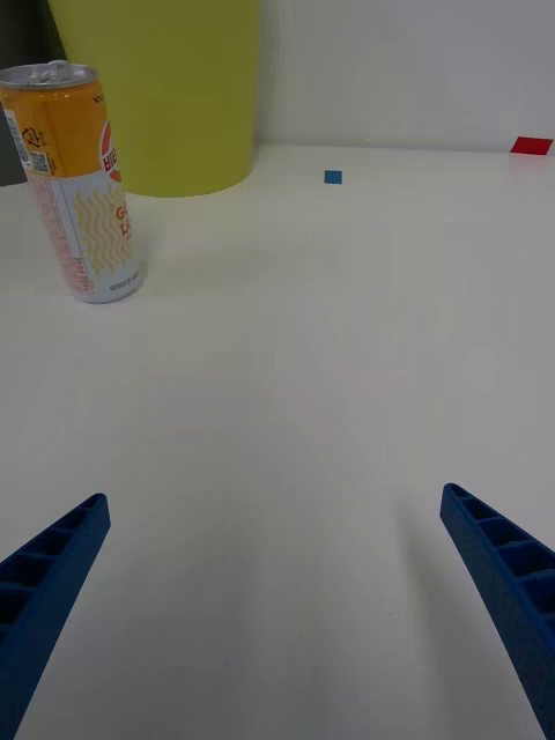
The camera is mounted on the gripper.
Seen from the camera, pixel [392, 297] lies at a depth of 32.8 centimetres.
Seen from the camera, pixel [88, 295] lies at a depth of 30.9 centimetres.
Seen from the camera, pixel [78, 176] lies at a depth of 25.3 centimetres.
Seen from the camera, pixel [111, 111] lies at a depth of 39.6 centimetres.
